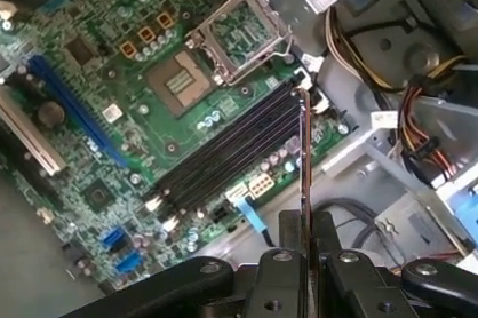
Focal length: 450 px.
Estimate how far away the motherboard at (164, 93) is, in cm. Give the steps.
Actual size ≈ 24.9 cm
Edges: (27, 200), (272, 10)
Size in the image = √((272 − 27)² + (200 − 10)²) = 310 px
Depth = focal length × actual size ÷ size in the image = 450 × 24.9 ÷ 310 = 36.1 cm
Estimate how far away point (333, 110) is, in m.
0.363
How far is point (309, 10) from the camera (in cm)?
22.8
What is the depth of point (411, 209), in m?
0.332
